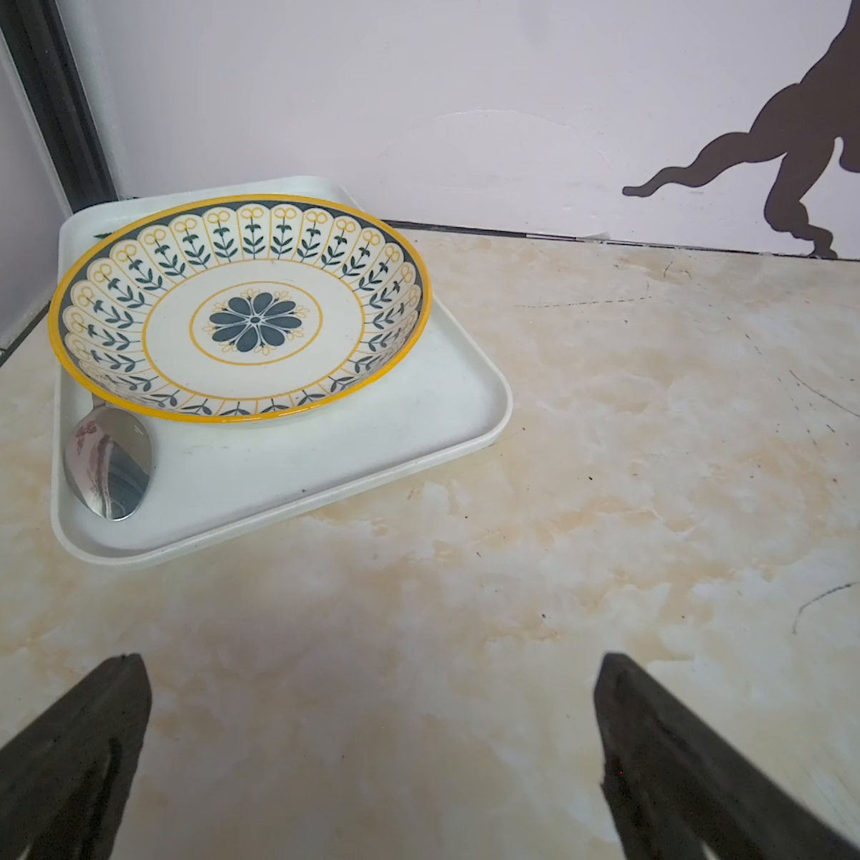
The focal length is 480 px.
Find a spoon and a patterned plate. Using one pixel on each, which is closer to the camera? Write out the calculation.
Spoon: at (110, 464), depth: about 21.8 cm
Patterned plate: at (241, 312), depth: about 28.9 cm
Compare the depths: 21.8 < 28.9
Closer: spoon
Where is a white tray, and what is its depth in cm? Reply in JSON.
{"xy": [337, 446], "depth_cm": 23.4}
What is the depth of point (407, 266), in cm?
29.0
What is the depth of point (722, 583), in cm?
19.7
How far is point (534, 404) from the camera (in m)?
0.263
